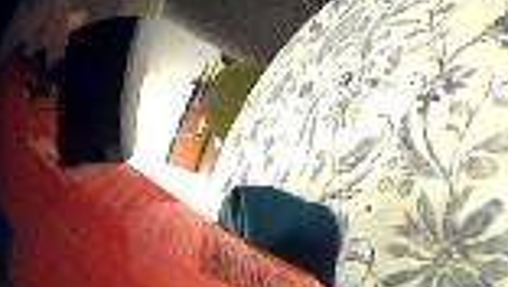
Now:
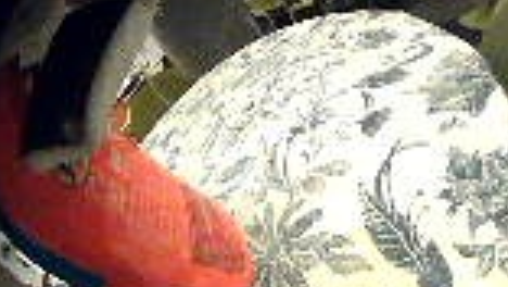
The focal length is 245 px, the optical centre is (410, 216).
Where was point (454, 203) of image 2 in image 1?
out of view
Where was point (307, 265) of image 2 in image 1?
[498, 273]
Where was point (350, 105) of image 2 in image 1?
[491, 59]
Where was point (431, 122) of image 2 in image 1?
out of view
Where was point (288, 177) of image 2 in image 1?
[438, 160]
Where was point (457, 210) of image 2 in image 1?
out of view
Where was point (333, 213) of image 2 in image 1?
out of view
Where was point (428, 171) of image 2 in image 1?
out of view
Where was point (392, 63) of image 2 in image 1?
out of view
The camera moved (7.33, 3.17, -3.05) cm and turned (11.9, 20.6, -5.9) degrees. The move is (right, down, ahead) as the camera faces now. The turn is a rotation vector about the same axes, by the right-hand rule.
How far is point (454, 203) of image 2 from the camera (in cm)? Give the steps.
In image 1: out of view, so can't triangulate
Depth ~ 17.4 cm
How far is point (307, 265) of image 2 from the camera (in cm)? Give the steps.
In image 1: (498, 273)
Lens distortion: too large to triangulate
Depth ~ 17.5 cm
